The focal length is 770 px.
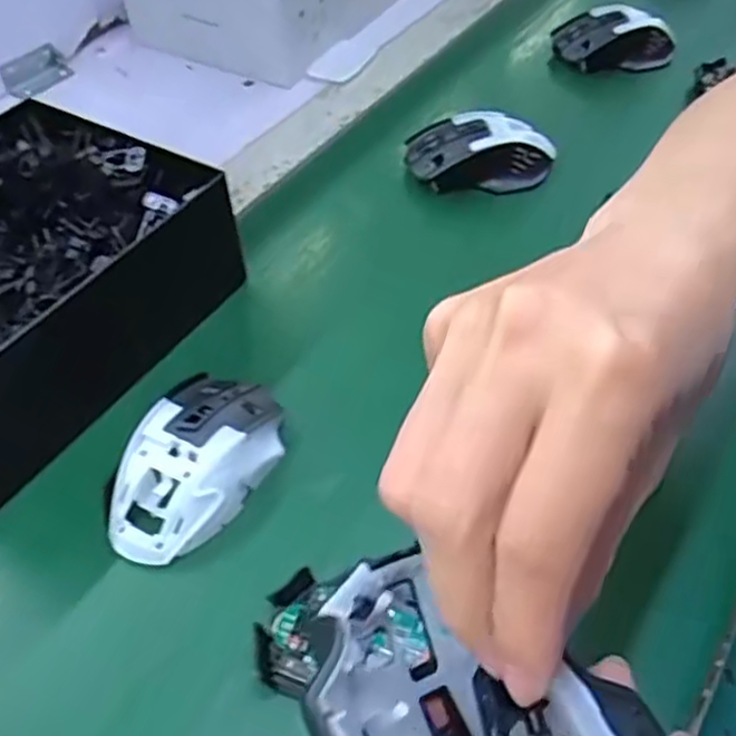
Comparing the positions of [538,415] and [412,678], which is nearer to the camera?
[538,415]

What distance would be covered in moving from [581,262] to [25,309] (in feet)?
1.099

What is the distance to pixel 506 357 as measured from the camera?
164mm

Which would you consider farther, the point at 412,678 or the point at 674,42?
the point at 674,42

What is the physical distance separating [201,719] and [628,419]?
269mm

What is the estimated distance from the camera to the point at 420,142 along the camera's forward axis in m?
0.597

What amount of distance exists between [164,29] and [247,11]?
0.336 feet

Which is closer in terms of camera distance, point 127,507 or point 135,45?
point 127,507

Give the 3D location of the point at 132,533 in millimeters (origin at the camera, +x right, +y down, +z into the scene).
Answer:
(-121, 85, 395)

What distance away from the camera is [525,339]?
6.41 inches

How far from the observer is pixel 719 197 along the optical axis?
0.237m

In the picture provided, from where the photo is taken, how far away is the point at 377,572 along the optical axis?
20.5cm

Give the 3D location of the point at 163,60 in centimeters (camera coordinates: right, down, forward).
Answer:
(-19.4, -29.1, 73.1)

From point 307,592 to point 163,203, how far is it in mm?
246

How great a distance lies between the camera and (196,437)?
1.317ft

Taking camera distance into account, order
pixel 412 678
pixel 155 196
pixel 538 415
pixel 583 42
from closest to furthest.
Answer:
1. pixel 538 415
2. pixel 412 678
3. pixel 155 196
4. pixel 583 42

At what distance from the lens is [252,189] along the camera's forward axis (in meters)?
0.599

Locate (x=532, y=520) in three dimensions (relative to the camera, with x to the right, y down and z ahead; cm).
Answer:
(3.4, 3.1, 15.7)

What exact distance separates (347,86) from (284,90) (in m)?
0.056

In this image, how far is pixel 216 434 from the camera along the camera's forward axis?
40.4 centimetres

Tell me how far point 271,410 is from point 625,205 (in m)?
0.260

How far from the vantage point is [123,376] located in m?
0.480

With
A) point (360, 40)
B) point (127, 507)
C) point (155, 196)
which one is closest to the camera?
point (127, 507)
